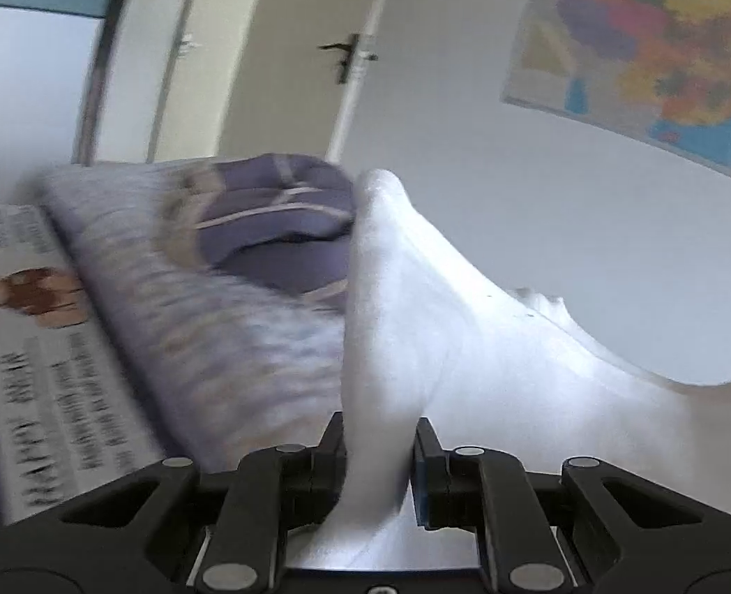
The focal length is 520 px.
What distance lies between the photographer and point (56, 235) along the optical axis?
2.730 feet

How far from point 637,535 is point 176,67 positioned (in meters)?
3.607

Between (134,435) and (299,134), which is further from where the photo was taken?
(299,134)

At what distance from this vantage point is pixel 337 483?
106 millimetres

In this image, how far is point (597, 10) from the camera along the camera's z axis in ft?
4.104

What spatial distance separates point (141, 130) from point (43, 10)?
6.901ft

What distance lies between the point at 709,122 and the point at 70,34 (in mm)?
1777

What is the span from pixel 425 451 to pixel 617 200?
1.362 m

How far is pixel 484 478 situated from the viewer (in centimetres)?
9.0

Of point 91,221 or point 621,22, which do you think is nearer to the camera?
point 91,221

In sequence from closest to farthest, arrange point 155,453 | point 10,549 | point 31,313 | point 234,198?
point 10,549, point 155,453, point 31,313, point 234,198

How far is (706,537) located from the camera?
6.0 centimetres

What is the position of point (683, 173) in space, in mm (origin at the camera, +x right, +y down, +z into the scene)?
(803, -317, 1129)

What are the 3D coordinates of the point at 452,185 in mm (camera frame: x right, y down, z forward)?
(272, -353, 1615)

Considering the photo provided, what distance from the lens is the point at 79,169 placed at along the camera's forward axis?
3.214ft

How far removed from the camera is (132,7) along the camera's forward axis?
269.2cm

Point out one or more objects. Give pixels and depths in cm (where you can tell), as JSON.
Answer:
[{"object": "white garment", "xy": [523, 370]}, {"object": "striped purple quilt", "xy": [282, 213], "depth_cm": 63.3}, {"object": "open door", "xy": [356, 56], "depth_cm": 166.3}, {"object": "wall map", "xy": [697, 70], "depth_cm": 106.4}]

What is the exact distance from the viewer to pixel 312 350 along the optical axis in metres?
0.522
